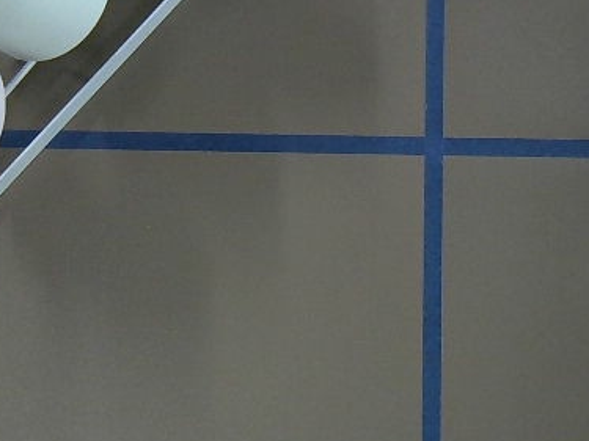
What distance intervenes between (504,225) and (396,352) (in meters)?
0.09

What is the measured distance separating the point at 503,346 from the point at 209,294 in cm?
16.0

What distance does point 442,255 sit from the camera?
0.39 metres

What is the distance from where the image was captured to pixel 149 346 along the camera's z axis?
0.39 metres

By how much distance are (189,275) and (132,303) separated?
0.03m

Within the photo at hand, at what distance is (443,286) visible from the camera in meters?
0.39

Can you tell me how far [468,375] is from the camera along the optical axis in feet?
1.27

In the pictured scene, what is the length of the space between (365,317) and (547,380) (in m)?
0.10

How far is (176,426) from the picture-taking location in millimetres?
391

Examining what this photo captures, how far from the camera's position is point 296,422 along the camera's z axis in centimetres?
38.9

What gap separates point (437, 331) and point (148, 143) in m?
0.19

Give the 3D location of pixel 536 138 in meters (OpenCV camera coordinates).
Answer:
(0.132, -0.045, 0.394)

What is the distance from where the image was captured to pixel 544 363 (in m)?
0.39

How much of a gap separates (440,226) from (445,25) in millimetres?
110

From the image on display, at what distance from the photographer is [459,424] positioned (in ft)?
1.27

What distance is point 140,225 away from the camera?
39.7 centimetres

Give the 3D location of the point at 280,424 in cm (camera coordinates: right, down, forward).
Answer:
(-0.7, 10.9, 38.9)

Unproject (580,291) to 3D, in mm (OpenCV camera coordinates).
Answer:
(155, 38, 388)
